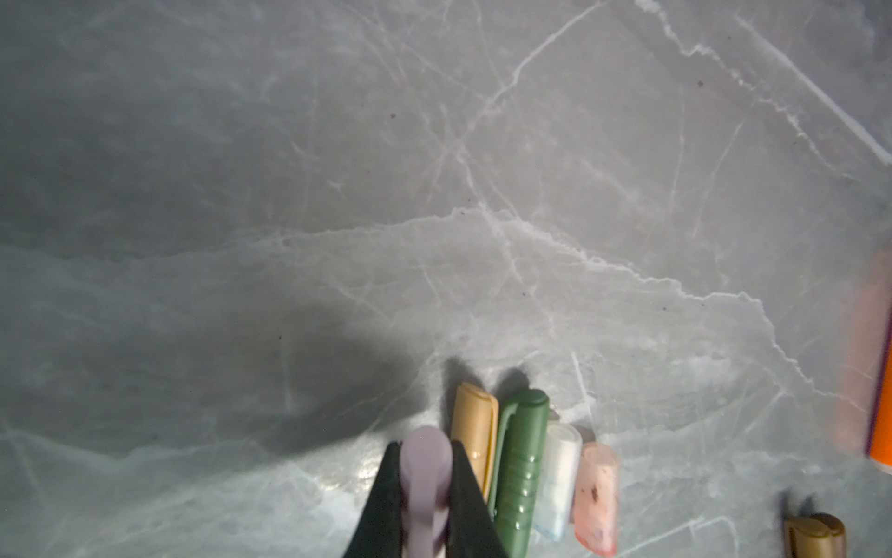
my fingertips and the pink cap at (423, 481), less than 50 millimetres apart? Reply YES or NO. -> YES
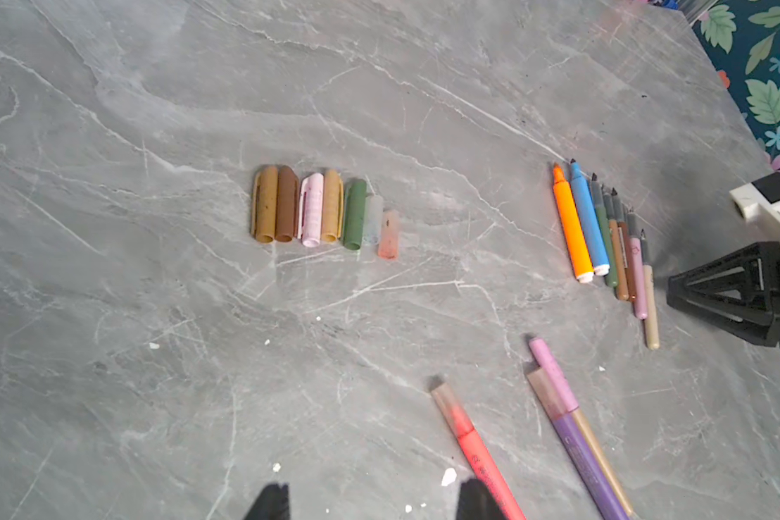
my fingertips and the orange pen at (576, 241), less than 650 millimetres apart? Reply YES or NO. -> YES
